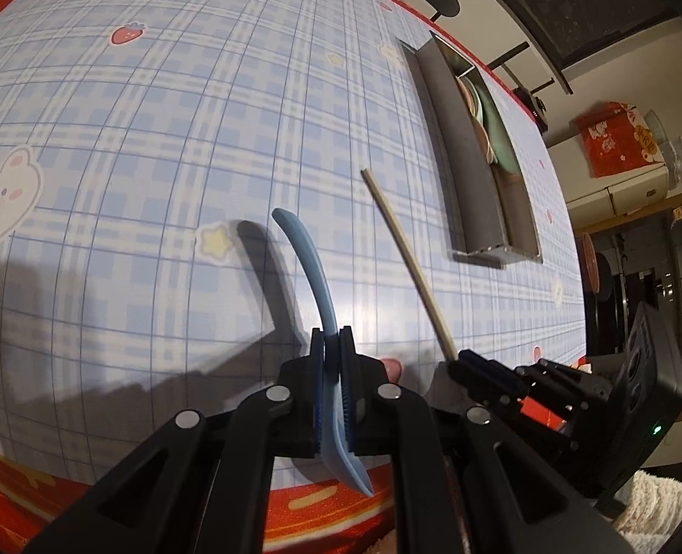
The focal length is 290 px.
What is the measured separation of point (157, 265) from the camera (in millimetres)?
109

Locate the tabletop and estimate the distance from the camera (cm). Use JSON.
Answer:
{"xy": [142, 154], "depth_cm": 10.9}

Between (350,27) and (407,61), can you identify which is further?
(407,61)

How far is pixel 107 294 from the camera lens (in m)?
0.094

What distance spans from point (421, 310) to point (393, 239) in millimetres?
51

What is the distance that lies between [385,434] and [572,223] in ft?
7.363

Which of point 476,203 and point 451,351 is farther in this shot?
point 476,203

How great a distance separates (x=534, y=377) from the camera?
162 mm

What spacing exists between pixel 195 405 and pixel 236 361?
0.029 metres

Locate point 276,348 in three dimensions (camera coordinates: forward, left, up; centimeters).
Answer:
(13.2, 3.0, -3.4)

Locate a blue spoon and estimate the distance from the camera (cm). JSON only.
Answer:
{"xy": [311, 276], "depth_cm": 11.9}

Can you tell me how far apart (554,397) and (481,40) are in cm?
154.6

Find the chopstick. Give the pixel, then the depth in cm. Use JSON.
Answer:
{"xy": [404, 247], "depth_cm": 18.8}

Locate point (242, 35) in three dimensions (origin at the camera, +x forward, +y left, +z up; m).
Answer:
(0.151, 0.072, 0.182)

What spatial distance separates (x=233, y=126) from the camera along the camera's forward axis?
0.455 ft

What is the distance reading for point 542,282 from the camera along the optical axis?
1.082 ft

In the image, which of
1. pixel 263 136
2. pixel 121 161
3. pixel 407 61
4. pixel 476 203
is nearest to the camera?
pixel 121 161

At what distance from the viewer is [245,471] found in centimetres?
4.7

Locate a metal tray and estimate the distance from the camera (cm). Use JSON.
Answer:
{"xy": [460, 154], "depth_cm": 23.2}

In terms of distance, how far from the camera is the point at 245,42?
152mm

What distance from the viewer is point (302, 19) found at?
18.7 centimetres
